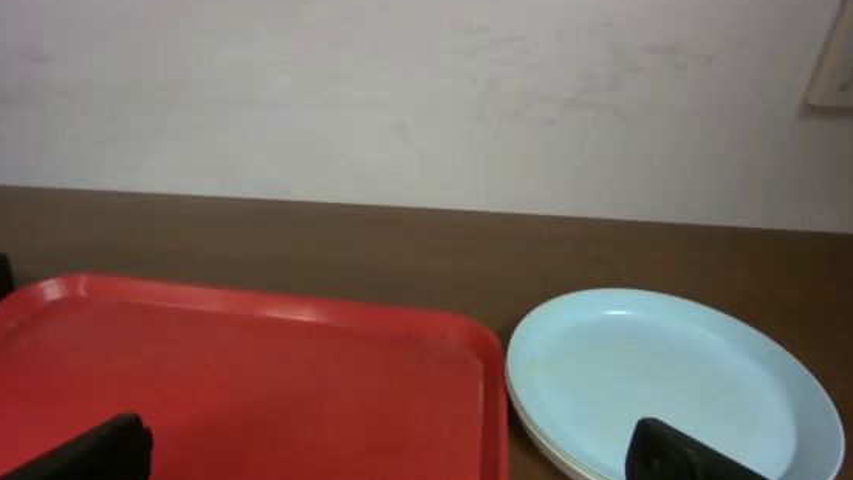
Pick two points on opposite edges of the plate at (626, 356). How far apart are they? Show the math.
True span: about 18.1 cm
Edges: (514, 401), (823, 391)
Span in the image = sqrt((823 - 514)^2 + (401 - 391)^2) = 309 px
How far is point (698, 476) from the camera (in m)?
0.07
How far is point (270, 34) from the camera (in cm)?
56.3
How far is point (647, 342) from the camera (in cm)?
37.5
